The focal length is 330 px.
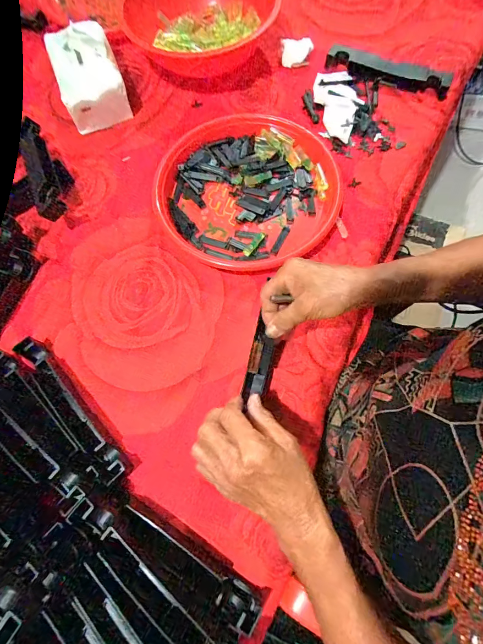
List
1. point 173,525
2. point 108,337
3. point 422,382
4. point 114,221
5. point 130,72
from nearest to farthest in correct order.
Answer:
1. point 422,382
2. point 173,525
3. point 108,337
4. point 114,221
5. point 130,72

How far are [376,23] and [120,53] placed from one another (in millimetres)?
479

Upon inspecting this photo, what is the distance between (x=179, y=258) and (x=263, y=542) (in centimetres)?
34.7

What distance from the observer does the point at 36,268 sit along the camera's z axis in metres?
0.444

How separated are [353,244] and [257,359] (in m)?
0.208

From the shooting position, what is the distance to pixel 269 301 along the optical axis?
345 mm

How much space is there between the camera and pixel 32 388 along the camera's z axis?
0.359m

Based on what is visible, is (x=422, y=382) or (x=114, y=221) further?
(x=114, y=221)

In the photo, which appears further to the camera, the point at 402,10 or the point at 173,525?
the point at 402,10

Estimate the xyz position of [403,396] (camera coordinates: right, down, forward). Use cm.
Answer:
(14.5, 6.7, 29.1)

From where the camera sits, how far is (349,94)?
51.8 centimetres

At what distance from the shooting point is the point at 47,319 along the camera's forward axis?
0.414m

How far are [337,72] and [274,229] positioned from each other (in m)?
0.317

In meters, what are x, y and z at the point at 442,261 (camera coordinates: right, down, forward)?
(0.191, -0.058, 0.310)

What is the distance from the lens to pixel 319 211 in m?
0.459

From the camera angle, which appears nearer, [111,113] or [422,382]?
[422,382]

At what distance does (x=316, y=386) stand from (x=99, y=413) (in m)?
0.251

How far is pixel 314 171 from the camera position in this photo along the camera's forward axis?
0.469 m

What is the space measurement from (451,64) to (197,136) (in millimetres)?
458

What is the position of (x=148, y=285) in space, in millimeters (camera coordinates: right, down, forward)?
(-124, -48, 432)

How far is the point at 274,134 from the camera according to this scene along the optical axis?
1.599 ft

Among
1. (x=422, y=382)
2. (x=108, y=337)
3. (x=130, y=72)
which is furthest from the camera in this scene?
(x=130, y=72)

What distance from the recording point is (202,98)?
0.539 meters
